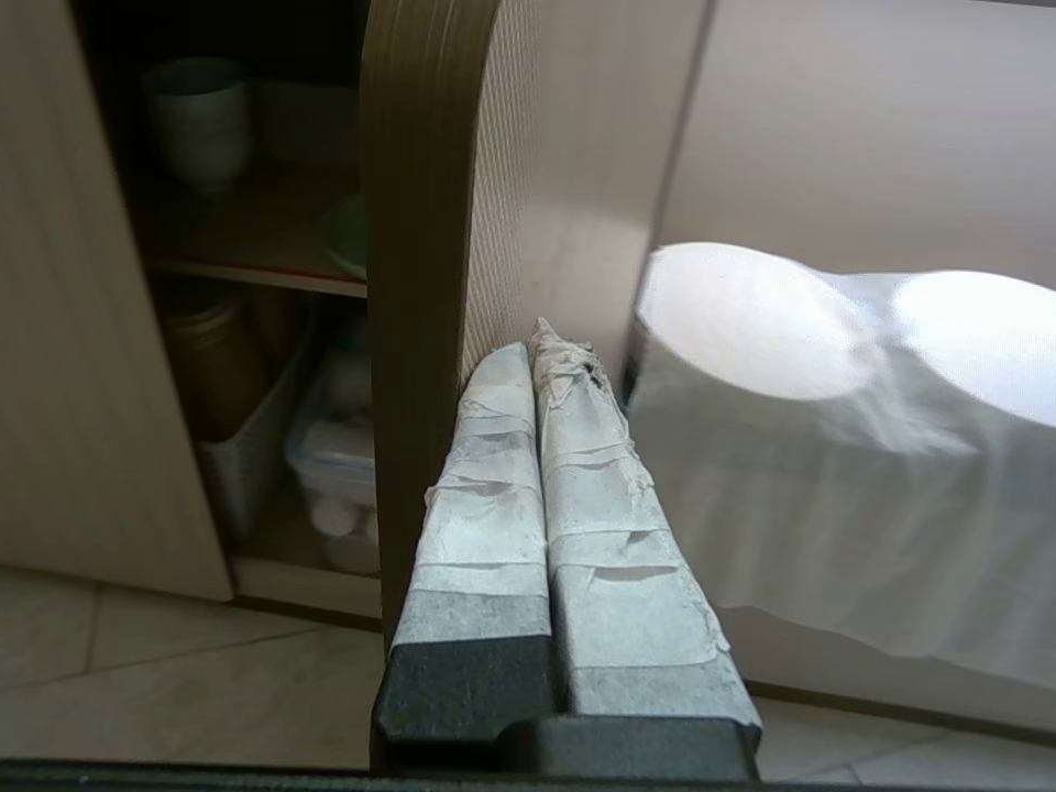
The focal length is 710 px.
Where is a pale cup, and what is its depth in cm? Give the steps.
Pixel: (198, 117)
Endpoints: (155, 133), (250, 114)
Span in the image = √((250 − 155)² + (133 − 114)²) = 97 px
Physical span ≈ 10.3 cm
Distance from the camera = focal length × physical span ÷ span in the image = 710 × 10.3 ÷ 97 = 75.4 cm
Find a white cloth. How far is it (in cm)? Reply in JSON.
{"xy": [888, 461], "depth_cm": 63.5}
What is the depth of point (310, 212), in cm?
81.0
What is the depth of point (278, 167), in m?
0.890
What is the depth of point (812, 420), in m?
0.634
